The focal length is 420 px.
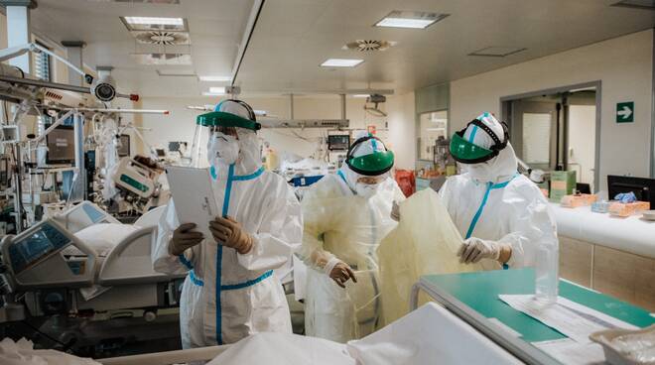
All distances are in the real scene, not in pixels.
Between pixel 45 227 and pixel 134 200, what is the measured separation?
2337mm

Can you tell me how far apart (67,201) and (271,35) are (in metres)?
2.61

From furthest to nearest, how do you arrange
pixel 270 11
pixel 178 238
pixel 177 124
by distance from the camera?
1. pixel 177 124
2. pixel 270 11
3. pixel 178 238

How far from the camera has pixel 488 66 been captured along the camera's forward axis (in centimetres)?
633

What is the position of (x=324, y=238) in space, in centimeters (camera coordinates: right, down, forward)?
(-2, 28, 212)

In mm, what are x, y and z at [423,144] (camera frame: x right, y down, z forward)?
(2075, -828, 9180)

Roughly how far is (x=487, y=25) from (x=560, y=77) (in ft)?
5.78

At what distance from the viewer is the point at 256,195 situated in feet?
5.47

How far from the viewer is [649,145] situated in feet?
14.0

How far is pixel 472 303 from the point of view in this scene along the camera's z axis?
967 mm

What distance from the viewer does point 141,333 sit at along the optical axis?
3143mm

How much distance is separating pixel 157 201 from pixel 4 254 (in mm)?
2679

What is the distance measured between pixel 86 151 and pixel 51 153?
0.33 m

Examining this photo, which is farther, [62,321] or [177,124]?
[177,124]

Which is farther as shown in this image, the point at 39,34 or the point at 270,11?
the point at 39,34

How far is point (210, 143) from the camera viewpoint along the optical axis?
5.45ft

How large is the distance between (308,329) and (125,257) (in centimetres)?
114

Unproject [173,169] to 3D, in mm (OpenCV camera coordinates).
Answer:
(-463, -40, 1270)

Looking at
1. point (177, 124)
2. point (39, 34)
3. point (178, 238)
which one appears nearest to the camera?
point (178, 238)

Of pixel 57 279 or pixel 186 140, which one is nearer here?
pixel 57 279

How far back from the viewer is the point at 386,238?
1.73 metres

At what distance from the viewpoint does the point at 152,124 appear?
10766 mm

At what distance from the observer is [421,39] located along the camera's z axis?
4770 mm
